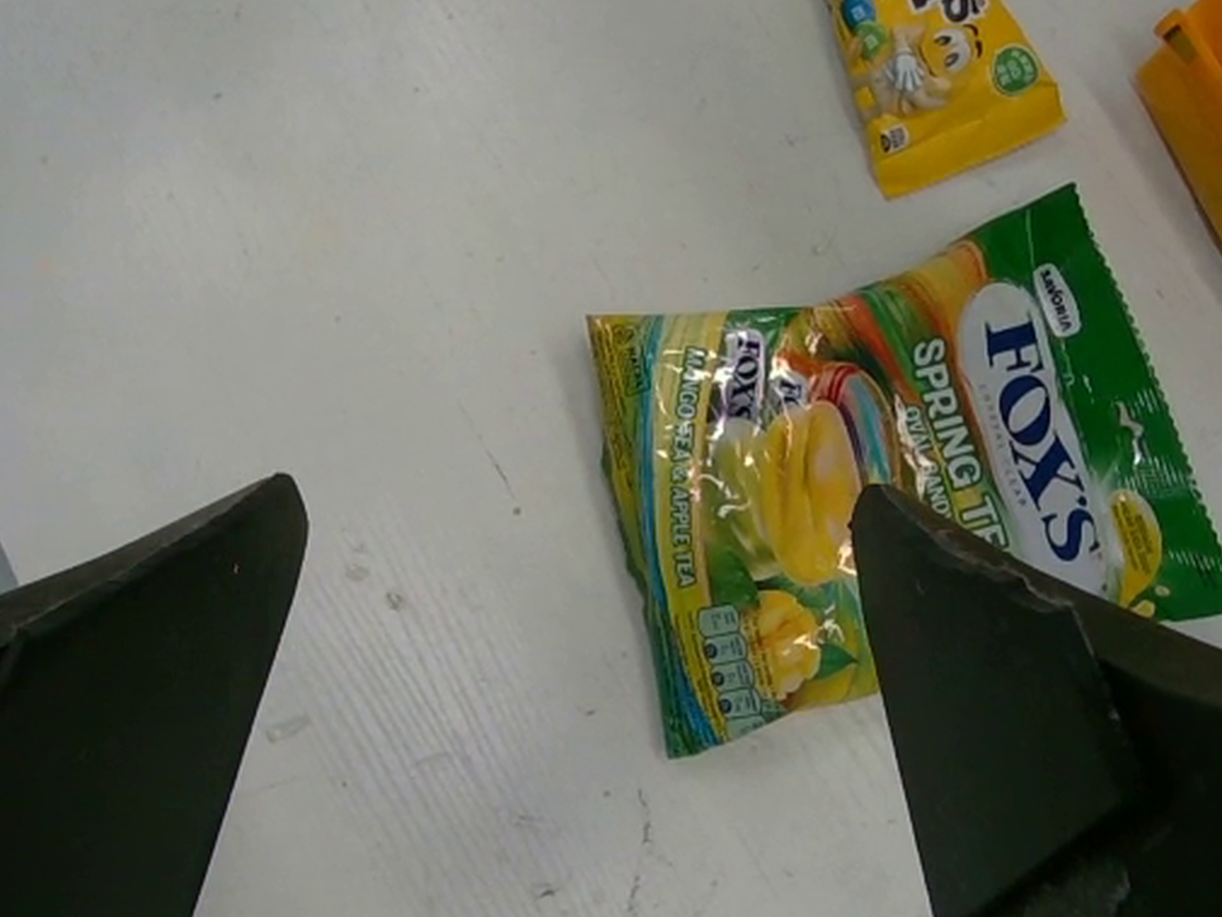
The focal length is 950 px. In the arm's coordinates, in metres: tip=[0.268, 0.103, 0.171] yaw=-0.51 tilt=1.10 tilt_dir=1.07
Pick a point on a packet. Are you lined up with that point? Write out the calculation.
Packet: pixel (983, 381)
Going straight down, the gripper lands at: (604, 559)
Error right in the image ≈ 0.114 m
Error up in the image ≈ 0.051 m
Image right, in the arm's axes = (cos(yaw), sin(yaw)) = (cos(-0.51), sin(-0.51)) = (0.873, -0.488)
Image up, in the arm's axes = (-sin(yaw), cos(yaw)) = (0.488, 0.873)
Move = error right · image right + error up · image up = 0.114 · (0.873, -0.488) + 0.051 · (0.488, 0.873) = (0.124, -0.011) m
Goal = tip + move = (0.268, 0.103) + (0.124, -0.011) = (0.392, 0.092) m
Length of the move = √(0.124² + (-0.011)²) = 0.124 m
Lined up (within 0.02 m)? 0.124 ≥ 0.02, so no
